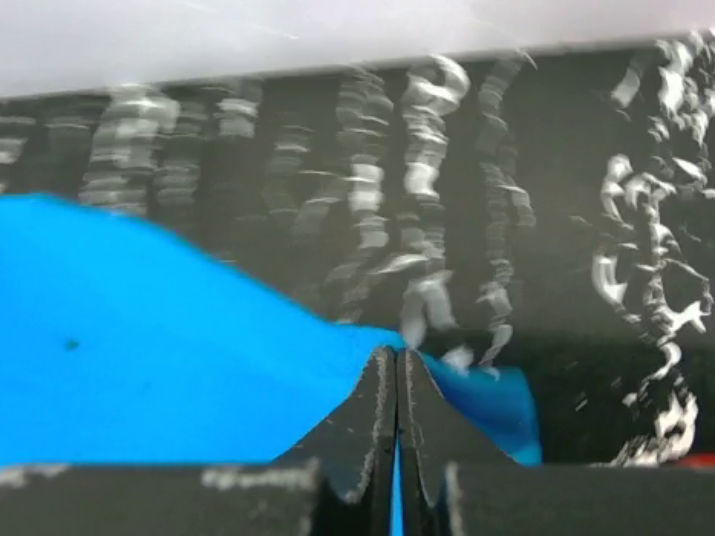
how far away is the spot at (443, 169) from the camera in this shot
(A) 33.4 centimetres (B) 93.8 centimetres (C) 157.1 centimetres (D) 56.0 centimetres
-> (A)
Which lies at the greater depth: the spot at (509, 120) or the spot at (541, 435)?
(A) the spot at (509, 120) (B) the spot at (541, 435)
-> (A)
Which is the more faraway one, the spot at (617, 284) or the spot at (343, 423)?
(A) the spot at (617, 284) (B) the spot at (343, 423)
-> (A)
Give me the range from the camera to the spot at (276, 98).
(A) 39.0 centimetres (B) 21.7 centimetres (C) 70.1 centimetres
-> (A)
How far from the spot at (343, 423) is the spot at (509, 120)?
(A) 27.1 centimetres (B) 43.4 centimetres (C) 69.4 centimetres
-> (A)
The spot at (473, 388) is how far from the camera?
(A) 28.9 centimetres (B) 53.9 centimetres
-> (A)
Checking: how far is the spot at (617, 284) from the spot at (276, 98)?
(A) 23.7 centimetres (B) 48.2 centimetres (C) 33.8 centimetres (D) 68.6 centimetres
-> (A)
